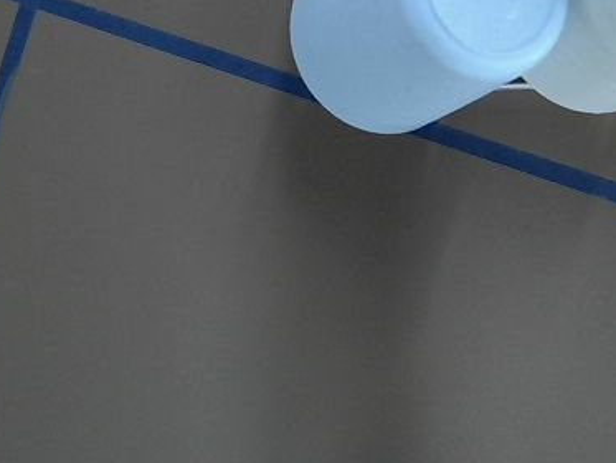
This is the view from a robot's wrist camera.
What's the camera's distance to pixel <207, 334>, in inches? About 15.9 inches.
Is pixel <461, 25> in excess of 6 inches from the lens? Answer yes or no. Yes.
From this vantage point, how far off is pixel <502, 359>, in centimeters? Around 37.7 centimeters.
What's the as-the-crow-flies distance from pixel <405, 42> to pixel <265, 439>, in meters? They're about 0.252 meters apart.
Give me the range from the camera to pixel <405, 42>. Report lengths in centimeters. That's 21.5 centimeters.
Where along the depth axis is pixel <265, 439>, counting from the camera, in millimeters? Its depth is about 404 millimeters.
